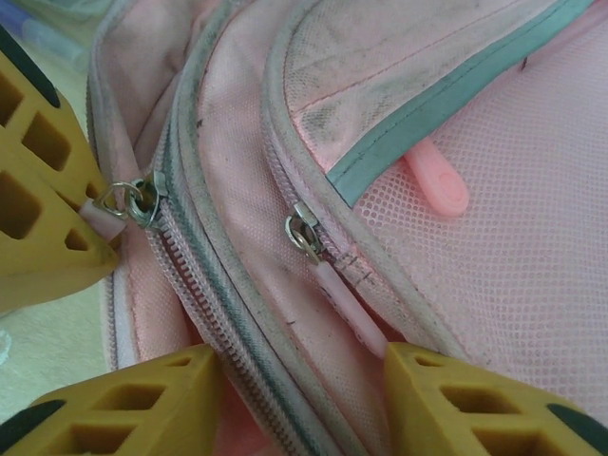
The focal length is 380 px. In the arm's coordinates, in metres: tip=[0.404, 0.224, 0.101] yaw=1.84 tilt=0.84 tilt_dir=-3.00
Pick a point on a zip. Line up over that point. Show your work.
Zip: at (228, 313)
Where the gripper would land: (304, 360)
Error right in the picture ≈ -0.019 m
Error up in the picture ≈ 0.010 m
Picture right, in the arm's axes = (cos(yaw), sin(yaw)) = (cos(1.84), sin(1.84)) = (-0.266, 0.964)
Picture up, in the arm's axes = (-sin(yaw), cos(yaw)) = (-0.964, -0.266)
Move = error right × picture right + error up × picture up = -0.019 × (-0.266, 0.964) + 0.010 × (-0.964, -0.266) = (-0.005, -0.021) m
Goal = tip + move = (0.404, 0.224) + (-0.005, -0.021) = (0.399, 0.203) m
Distance to move = √((-0.005)² + (-0.021)²) = 0.022 m
Lined up before the move (within 0.02 m)? 0.022 ≥ 0.02, so no
